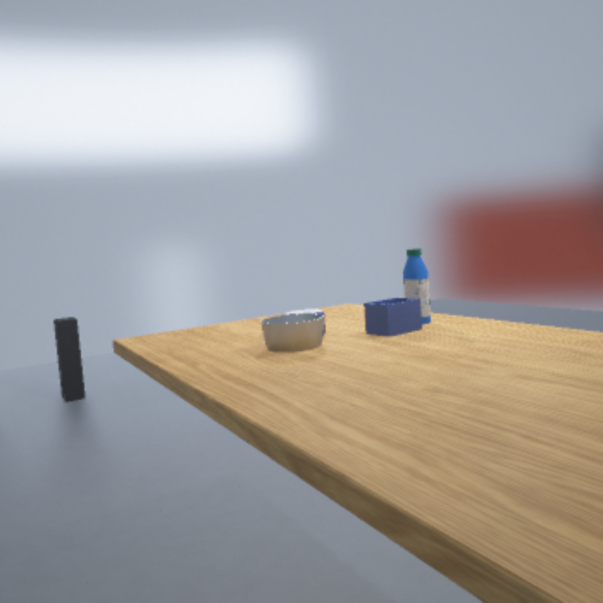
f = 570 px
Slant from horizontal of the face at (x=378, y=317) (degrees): 90°
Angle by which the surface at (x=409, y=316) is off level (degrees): 90°
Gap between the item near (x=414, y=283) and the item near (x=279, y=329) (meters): 0.210 meters
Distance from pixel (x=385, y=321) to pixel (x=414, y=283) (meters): 0.136 meters
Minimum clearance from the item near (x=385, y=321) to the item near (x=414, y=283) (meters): 0.029 meters
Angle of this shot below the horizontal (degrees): 6°
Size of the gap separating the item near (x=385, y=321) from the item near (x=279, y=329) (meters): 0.096 meters
